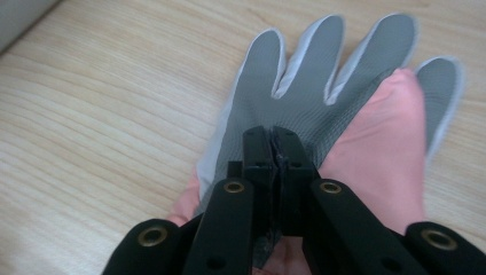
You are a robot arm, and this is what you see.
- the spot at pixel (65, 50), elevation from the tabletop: 0 mm.
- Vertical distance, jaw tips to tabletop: 28 mm.
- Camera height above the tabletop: 134 mm.
